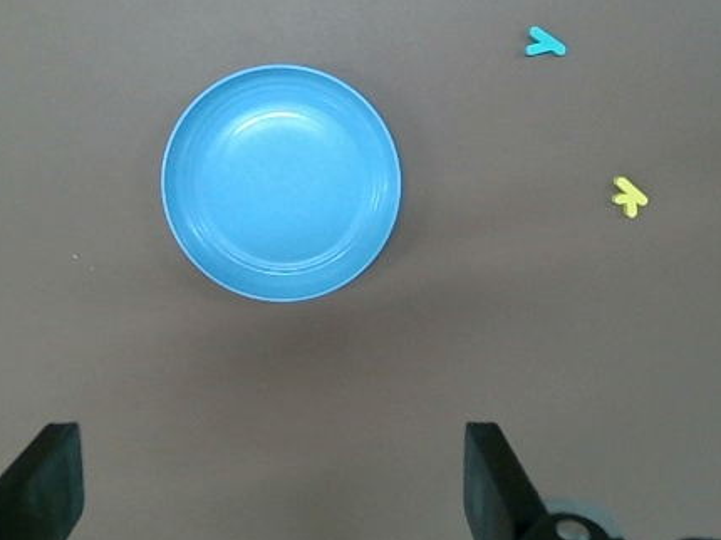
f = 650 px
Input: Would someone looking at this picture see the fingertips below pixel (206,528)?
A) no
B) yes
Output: A
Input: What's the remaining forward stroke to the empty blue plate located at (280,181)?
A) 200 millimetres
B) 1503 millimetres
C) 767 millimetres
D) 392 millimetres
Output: D
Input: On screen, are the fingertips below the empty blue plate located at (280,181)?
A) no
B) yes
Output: B
